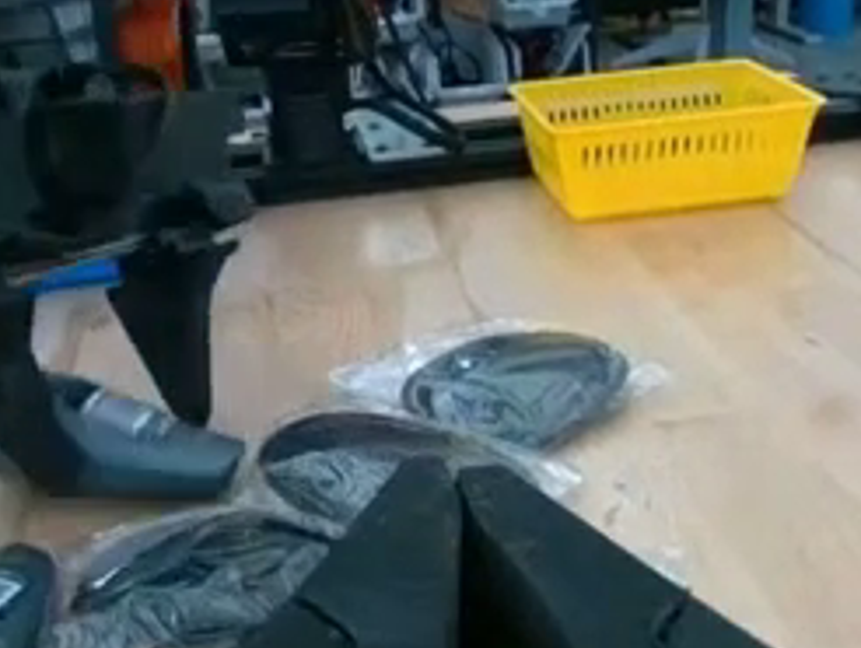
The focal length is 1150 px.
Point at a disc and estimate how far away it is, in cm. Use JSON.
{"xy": [526, 387], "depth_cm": 45.1}
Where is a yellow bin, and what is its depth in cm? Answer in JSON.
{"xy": [684, 138], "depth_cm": 61.6}
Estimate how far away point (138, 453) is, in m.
0.41
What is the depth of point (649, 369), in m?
0.47
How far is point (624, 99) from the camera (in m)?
0.69
